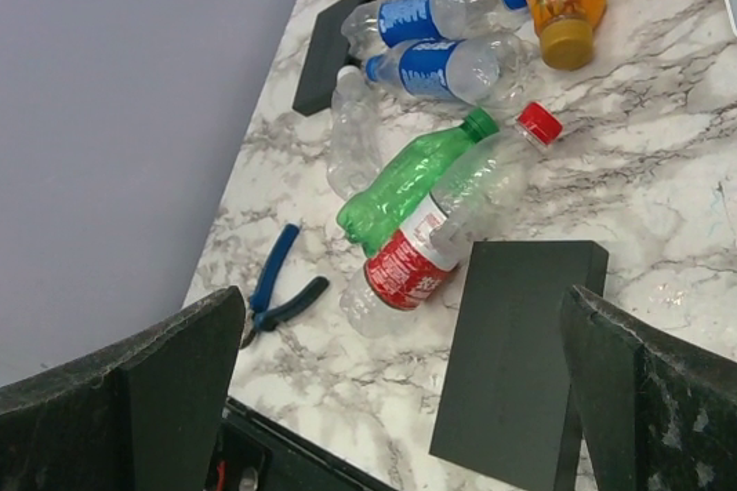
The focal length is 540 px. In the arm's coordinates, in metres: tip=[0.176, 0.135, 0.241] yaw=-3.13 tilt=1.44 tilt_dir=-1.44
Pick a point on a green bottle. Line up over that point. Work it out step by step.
Green bottle: pixel (370, 217)
Going straight down, the gripper lands at: (687, 416)
Gap right in the image: about -0.193 m
Gap up in the image: about 0.178 m
Image right, in the arm's axes = (cos(yaw), sin(yaw)) = (cos(-3.13), sin(-3.13)) = (-1.000, -0.012)
Image up, in the arm's axes = (-sin(yaw), cos(yaw)) = (0.012, -1.000)
Move = gap right * image right + gap up * image up = -0.193 * (-1.000, -0.012) + 0.178 * (0.012, -1.000) = (0.195, -0.176) m
New position = tip + move = (0.176, 0.135) + (0.195, -0.176) = (0.371, -0.041) m
Length of the move = sqrt(0.195^2 + (-0.176)^2) = 0.263 m
Lined up to begin with (within 0.02 m)? 0.263 >= 0.02, so no
